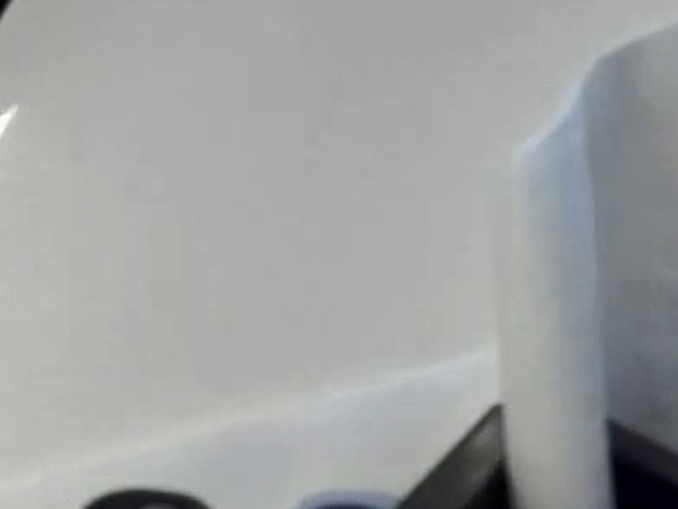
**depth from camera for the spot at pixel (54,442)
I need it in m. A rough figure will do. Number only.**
0.18

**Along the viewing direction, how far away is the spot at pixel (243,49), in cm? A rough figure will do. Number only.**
19

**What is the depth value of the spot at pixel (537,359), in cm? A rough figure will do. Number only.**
15

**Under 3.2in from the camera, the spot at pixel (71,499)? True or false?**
false

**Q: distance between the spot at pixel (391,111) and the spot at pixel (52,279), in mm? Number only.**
55

